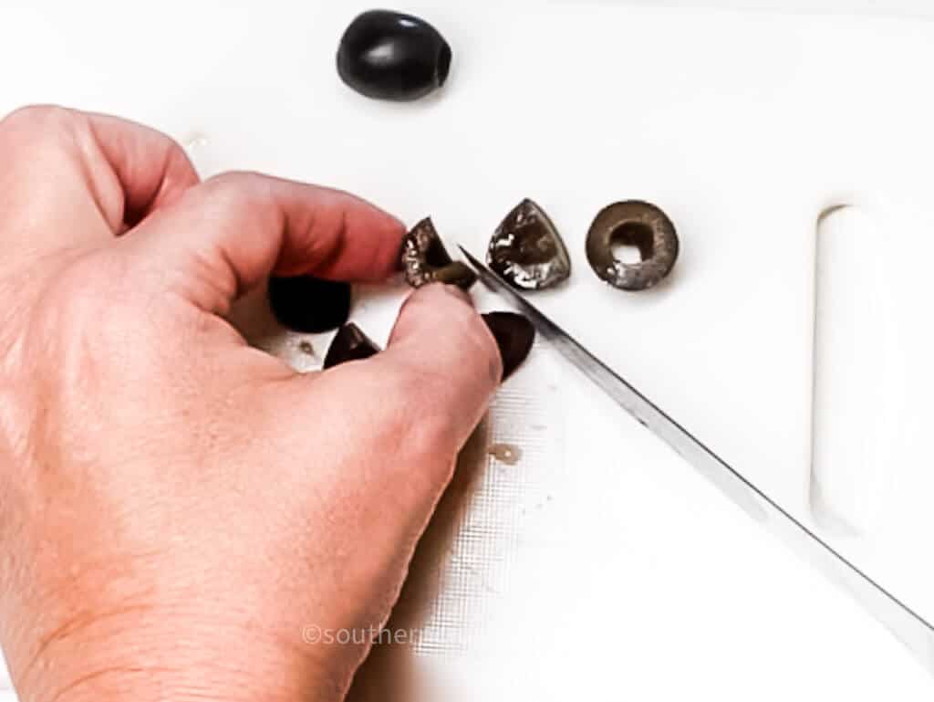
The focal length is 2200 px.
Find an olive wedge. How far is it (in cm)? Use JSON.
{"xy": [529, 249], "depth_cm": 45.8}
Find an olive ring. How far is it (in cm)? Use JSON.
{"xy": [636, 235], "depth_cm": 46.1}
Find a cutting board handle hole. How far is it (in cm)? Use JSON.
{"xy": [846, 369], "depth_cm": 47.2}
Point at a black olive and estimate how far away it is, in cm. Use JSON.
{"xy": [392, 56], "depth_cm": 46.4}
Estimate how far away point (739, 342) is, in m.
0.462
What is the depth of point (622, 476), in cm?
45.6
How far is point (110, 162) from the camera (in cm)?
43.1
